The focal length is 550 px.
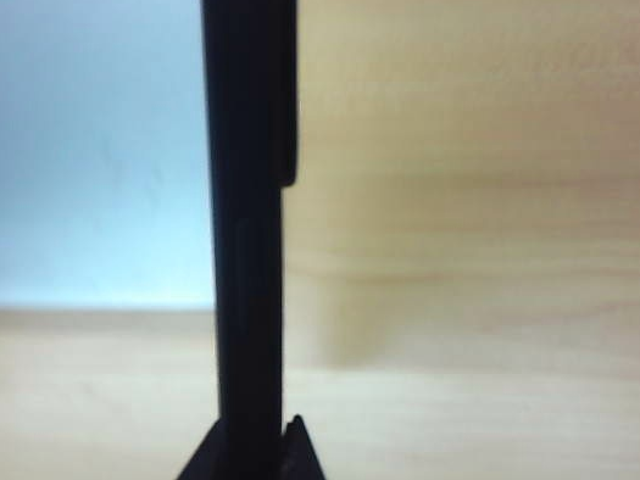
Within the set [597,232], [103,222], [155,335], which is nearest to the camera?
[597,232]

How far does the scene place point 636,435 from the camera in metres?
0.217

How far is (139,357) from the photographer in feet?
0.843

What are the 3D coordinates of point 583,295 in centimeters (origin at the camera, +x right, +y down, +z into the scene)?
(10.1, 2.1, 21.6)

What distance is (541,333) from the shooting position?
0.722 ft

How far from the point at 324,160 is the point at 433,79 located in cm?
5.4

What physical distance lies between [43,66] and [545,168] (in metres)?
0.212

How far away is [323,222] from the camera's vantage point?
0.772 feet

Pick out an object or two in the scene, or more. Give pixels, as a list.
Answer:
- phone (248,179)

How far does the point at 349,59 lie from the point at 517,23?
6.6 cm

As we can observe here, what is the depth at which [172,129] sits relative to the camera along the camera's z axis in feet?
0.740

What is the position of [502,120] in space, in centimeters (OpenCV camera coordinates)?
(7.2, -4.7, 21.8)

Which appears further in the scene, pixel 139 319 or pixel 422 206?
pixel 139 319

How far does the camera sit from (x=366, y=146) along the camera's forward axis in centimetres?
23.0

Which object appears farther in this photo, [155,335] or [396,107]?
[155,335]

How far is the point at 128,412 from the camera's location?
0.260 m

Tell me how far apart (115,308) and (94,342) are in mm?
20

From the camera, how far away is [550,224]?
21.7 cm
